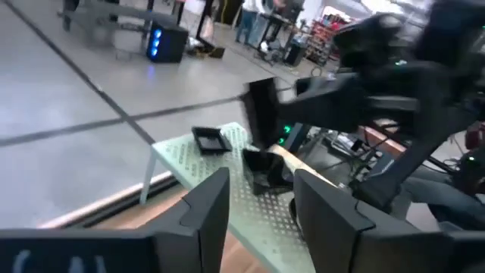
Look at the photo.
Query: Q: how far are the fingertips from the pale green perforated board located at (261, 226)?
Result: ~266 mm
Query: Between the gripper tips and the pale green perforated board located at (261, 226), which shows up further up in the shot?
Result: the gripper tips
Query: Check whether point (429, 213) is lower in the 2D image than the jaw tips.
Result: yes
